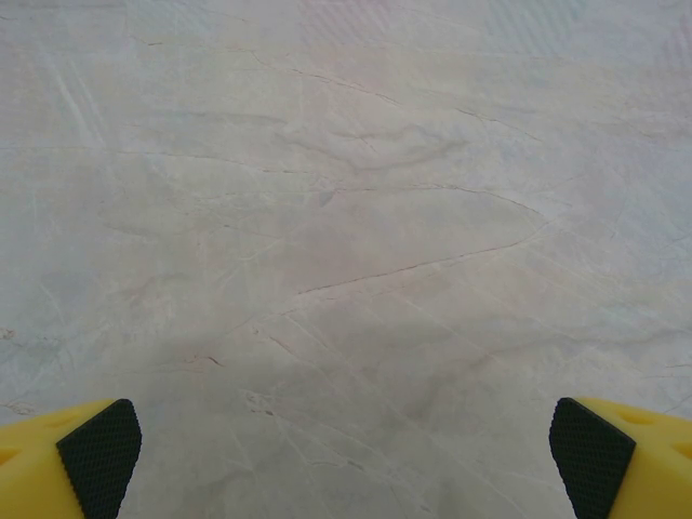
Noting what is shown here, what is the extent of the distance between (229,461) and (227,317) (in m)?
0.051

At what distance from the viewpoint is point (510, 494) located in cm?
12.8

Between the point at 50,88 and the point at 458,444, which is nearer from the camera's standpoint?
the point at 458,444

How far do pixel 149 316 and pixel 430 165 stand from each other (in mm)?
146

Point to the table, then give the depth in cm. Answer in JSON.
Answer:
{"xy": [346, 216], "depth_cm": 19.1}

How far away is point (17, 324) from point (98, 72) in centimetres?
16.9

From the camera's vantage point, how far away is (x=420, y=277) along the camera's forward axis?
0.570 feet

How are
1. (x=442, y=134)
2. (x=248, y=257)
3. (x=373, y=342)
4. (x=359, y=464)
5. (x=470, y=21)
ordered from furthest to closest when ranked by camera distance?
1. (x=470, y=21)
2. (x=442, y=134)
3. (x=248, y=257)
4. (x=373, y=342)
5. (x=359, y=464)

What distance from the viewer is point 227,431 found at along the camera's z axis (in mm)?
137

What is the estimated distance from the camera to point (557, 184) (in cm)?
20.8

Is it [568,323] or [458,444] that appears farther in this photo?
[568,323]

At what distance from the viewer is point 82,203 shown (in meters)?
0.192

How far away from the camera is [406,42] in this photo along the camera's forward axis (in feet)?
0.926

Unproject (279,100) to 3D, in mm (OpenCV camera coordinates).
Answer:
(-34, -92, 242)

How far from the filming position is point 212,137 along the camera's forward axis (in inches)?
8.70

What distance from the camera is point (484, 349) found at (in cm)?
15.6

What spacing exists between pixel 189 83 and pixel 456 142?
15.8cm

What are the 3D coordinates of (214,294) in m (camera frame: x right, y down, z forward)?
(-0.049, 0.013, 0.166)
